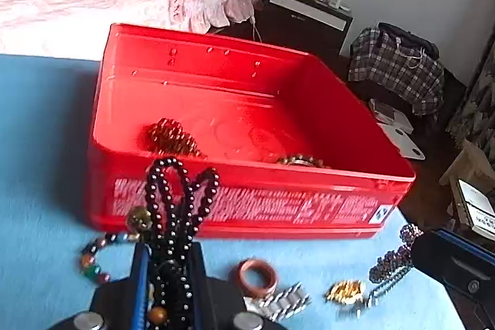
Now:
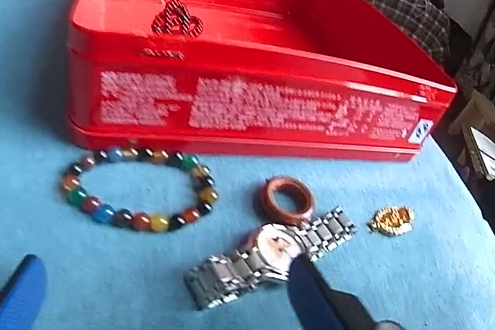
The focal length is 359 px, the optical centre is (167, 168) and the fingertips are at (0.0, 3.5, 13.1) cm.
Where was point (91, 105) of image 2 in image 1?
[105, 200]
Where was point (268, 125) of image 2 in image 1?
[244, 217]
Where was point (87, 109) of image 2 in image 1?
[101, 202]
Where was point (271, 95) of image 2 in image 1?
[247, 196]
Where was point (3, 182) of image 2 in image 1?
[32, 255]
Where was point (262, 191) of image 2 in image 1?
[236, 270]
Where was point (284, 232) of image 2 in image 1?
[251, 303]
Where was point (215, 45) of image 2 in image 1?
[203, 163]
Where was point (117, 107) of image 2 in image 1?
[125, 204]
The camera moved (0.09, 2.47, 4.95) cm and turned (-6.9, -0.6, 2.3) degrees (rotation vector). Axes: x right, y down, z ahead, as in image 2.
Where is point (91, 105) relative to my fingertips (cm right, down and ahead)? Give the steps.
In image 1: (105, 200)
Lens distortion: small
With the camera's turn undone = (105, 200) rotated by (6.9, 0.6, -2.3) degrees = (110, 159)
Shift in y = 159 − 105 = 54 px
Pixels from centre = 159 − 168 = -9 px
Depth = (focal length × move down − pixels from centre × move ahead) / shift = (359 × 2.47 − (-9) × 4.95) / 54 = (886.73 − (-44.55)) / 54 = 931.28 / 54 = 17.2 cm
Right of the camera ≈ -3.8 cm
Down from the camera ≈ -3.1 cm
From the fingertips = (right, down, depth) − fingertips = (-3.8, -3.1, 17.2) − (0.0, 3.5, 13.1) = (-3.8, -6.6, 4.1) cm
If I closed now, would that point be between the fingertips? no
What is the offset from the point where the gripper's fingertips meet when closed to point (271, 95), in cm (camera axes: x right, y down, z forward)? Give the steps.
In image 1: (247, 196)
Lens distortion: too large to triangulate
Depth by eye ≈ 16.8 cm
Right of the camera ≈ 5.1 cm
Down from the camera ≈ -3.6 cm
From the fingertips = (right, down, depth) − fingertips = (5.1, -3.6, 16.8) − (0.0, 3.5, 13.1) = (5.1, -7.1, 3.7) cm
If I closed now, would that point be between the fingertips? no
